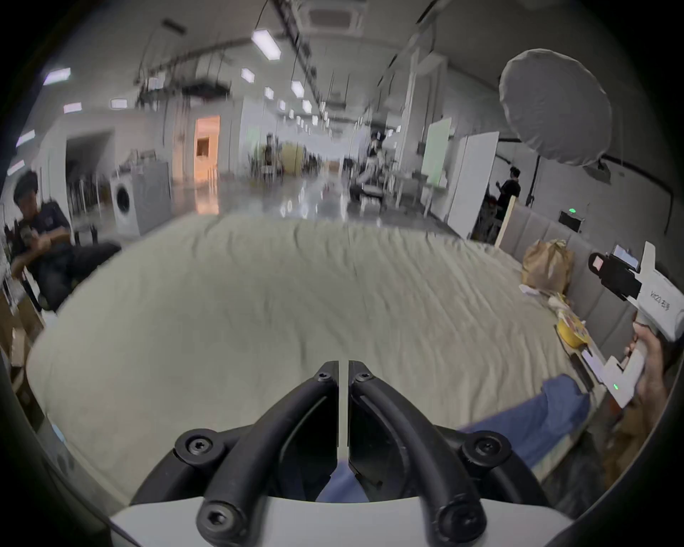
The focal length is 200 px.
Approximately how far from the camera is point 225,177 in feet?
18.064

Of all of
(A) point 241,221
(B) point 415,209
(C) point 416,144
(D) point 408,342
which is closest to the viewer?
(D) point 408,342

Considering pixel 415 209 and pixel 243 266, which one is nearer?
pixel 243 266

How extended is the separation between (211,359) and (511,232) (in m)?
1.571

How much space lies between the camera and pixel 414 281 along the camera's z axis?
1.908 ft

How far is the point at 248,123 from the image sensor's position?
5.017 m

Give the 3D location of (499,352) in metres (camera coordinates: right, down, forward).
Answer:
(0.377, 0.186, 0.366)

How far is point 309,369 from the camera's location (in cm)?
29.7

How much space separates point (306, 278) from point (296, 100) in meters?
7.670

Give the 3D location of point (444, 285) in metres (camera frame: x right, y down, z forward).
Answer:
(0.324, 0.035, 0.591)

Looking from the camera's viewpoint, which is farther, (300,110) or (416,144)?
(300,110)

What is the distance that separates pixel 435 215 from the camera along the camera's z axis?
3.872 metres

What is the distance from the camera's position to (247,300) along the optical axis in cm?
40.5

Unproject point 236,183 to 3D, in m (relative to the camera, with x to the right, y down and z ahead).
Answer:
(-2.909, -2.496, 4.739)

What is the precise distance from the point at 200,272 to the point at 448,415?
2.086ft

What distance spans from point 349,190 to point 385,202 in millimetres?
765

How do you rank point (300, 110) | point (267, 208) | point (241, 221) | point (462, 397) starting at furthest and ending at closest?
point (300, 110) → point (267, 208) → point (241, 221) → point (462, 397)

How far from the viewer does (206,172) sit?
5.227 m

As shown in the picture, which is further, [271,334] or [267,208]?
[267,208]

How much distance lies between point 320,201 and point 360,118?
440.9cm

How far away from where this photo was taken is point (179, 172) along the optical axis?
468.1 centimetres

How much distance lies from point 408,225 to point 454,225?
2.827 ft

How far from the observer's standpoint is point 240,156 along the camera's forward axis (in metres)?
5.243
